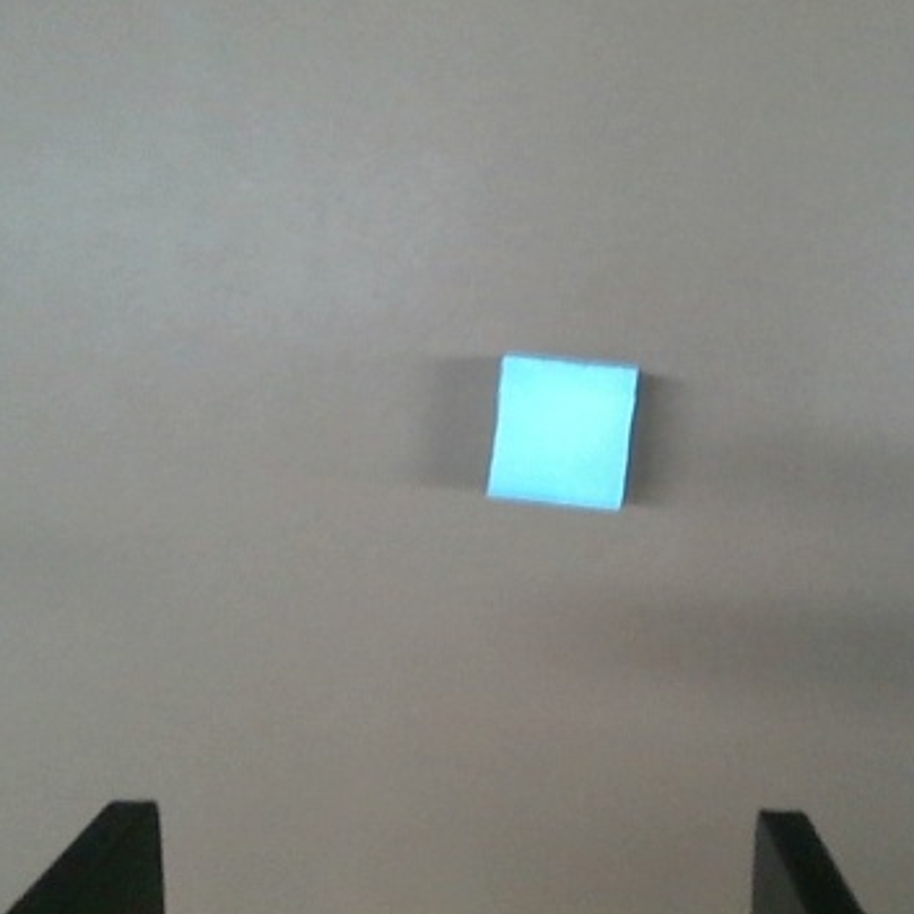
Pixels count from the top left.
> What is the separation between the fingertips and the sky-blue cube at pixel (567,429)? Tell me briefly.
Something like 28.3 centimeters.
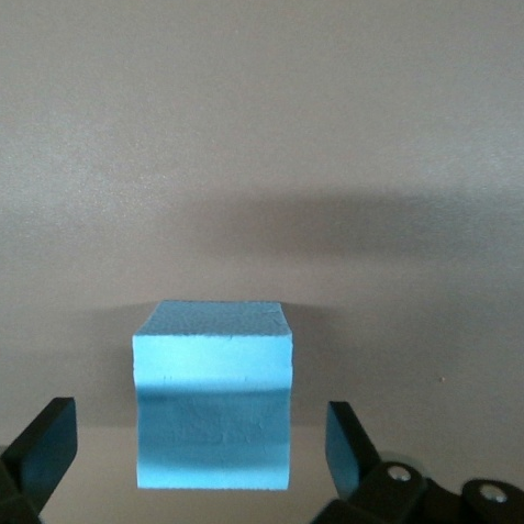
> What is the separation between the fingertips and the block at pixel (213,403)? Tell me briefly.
Something like 2.3 centimeters.
